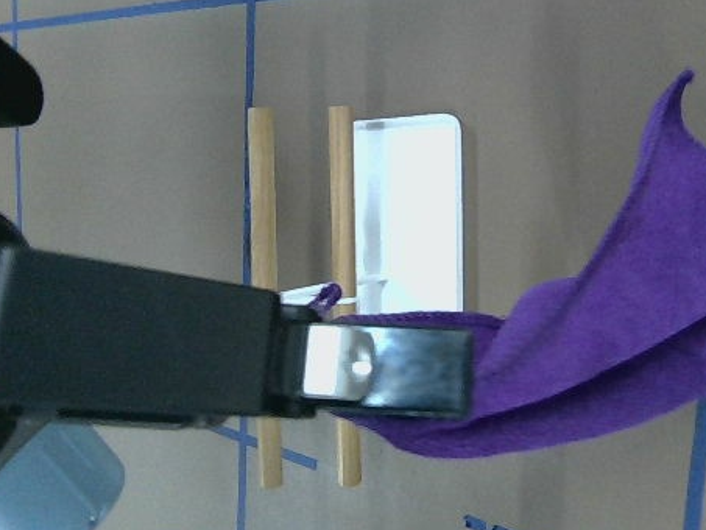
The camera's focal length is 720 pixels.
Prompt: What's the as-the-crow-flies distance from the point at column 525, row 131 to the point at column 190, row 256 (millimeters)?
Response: 374

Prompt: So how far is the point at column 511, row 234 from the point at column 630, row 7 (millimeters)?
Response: 165

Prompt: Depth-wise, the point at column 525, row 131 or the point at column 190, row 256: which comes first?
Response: point at column 525, row 131

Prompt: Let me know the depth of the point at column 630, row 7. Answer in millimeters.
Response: 427

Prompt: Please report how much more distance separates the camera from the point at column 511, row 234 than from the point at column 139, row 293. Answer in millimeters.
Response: 383

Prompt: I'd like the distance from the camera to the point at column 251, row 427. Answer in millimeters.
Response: 688

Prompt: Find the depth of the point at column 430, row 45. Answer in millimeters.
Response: 521

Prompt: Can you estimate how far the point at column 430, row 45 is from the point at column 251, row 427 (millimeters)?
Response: 386

